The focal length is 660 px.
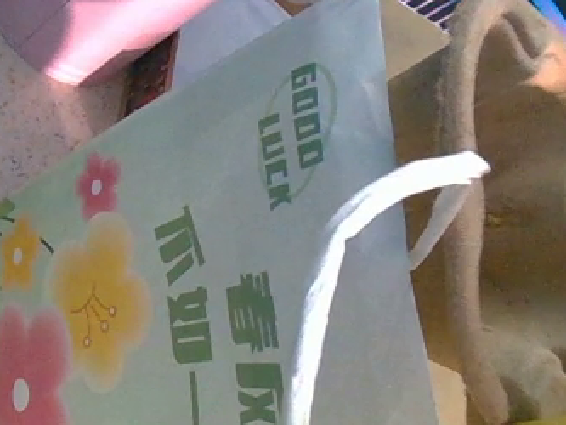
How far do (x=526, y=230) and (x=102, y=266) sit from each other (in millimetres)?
132

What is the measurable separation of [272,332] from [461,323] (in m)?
0.043

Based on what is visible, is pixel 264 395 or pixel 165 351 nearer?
pixel 264 395

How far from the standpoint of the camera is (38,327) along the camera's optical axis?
0.235 m

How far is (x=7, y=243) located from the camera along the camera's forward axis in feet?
0.850

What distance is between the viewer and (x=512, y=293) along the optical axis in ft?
0.662

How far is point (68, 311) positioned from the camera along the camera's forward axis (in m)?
0.221

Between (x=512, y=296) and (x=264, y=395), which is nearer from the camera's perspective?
(x=264, y=395)

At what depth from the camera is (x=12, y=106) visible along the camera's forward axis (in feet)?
1.256

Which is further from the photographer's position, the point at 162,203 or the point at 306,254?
the point at 162,203

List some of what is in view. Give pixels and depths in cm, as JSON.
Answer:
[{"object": "paper bag", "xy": [226, 272], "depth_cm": 16.8}]

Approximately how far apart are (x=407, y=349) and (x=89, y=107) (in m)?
0.342

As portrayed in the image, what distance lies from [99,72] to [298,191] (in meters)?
0.298

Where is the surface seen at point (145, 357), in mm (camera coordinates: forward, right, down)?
(189, -40, 42)

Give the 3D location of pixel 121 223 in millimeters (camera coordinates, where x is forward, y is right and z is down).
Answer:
(204, -50, 4)

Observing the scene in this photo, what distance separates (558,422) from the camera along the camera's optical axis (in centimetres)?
14.1

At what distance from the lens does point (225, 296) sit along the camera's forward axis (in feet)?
0.548

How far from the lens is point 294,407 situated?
0.075 m
